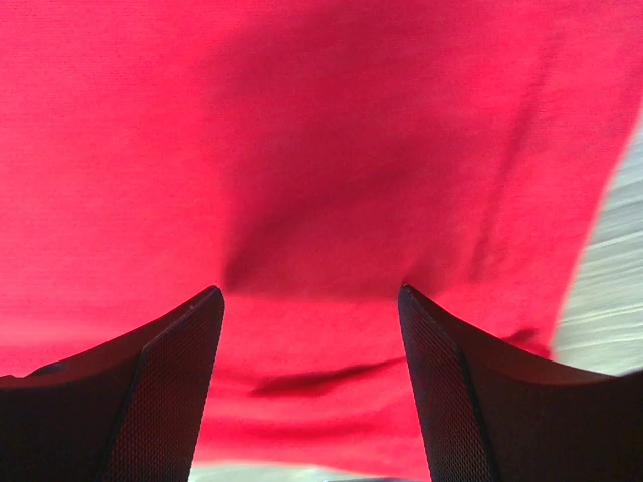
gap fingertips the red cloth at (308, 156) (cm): 5.6
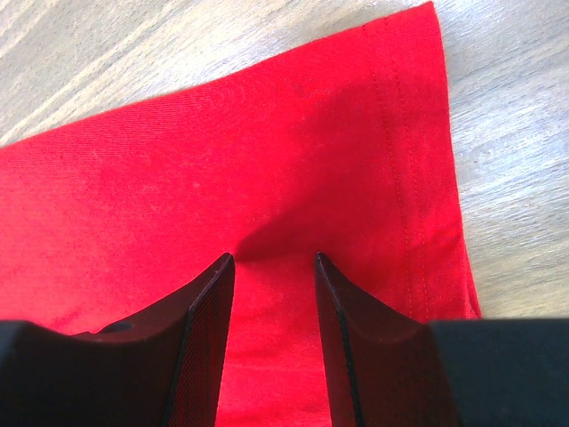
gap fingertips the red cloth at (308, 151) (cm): 4.9
